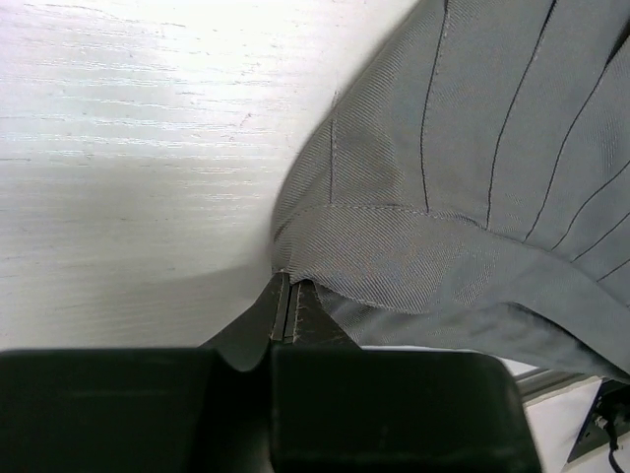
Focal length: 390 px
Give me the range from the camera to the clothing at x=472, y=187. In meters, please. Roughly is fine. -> The depth is 0.21 m.
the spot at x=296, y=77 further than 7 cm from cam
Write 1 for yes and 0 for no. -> 1
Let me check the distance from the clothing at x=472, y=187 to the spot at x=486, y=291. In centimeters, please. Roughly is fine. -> It comes to 6 cm.
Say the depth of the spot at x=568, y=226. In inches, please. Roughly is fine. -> Roughly 10 in.
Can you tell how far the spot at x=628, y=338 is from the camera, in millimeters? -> Around 297 mm.
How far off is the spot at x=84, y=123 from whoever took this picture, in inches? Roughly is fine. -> Somewhere near 5 in.
